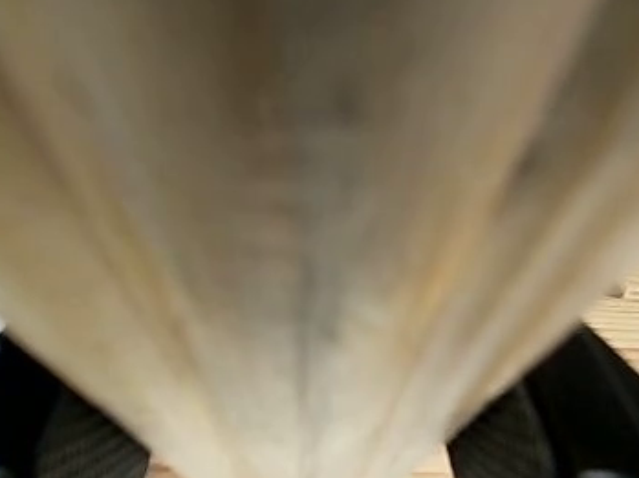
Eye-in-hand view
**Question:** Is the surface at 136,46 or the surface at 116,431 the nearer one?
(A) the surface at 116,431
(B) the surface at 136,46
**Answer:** (B) the surface at 136,46

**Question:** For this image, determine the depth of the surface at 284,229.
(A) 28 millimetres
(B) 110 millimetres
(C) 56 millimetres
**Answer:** (C) 56 millimetres

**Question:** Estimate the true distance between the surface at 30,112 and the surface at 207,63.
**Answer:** 18 millimetres.

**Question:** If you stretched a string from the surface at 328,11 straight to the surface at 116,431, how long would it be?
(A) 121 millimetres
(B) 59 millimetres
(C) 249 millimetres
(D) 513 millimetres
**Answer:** (B) 59 millimetres

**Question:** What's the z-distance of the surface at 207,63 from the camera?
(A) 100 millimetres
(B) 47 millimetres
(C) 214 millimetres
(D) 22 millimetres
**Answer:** (B) 47 millimetres

